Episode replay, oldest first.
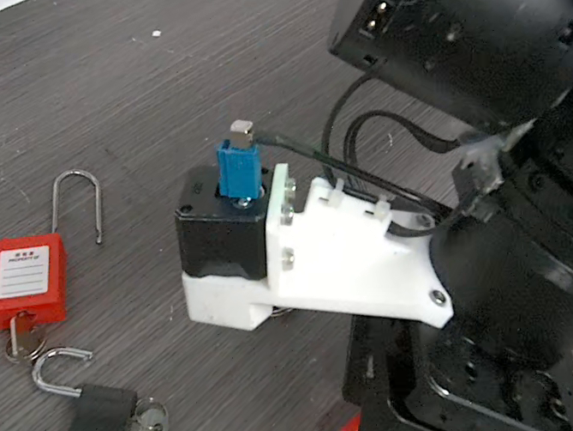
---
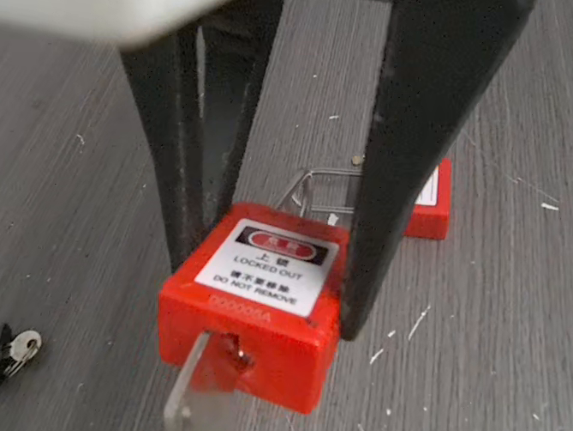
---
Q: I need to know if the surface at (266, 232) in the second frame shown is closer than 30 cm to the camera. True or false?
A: true
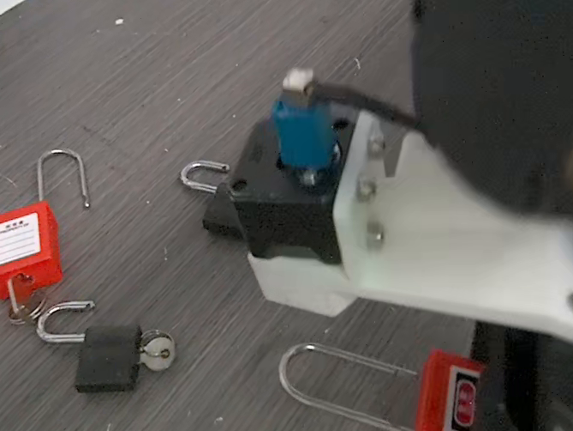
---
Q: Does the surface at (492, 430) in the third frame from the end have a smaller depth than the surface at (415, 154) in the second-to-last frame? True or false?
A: false
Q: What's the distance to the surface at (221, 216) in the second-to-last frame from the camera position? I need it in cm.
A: about 14.8 cm
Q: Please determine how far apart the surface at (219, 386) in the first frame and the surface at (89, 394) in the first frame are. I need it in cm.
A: about 6.9 cm
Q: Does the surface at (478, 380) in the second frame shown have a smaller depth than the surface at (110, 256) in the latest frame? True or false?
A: true
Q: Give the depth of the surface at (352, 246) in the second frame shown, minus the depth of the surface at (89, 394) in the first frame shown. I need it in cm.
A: -16.9 cm
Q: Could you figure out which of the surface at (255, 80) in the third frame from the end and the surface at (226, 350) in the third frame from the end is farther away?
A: the surface at (255, 80) in the third frame from the end
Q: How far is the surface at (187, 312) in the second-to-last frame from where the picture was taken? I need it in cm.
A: about 12.1 cm
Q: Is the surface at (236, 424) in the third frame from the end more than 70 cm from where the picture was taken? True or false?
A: false
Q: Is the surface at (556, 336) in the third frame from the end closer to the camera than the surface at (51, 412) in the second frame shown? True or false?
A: true
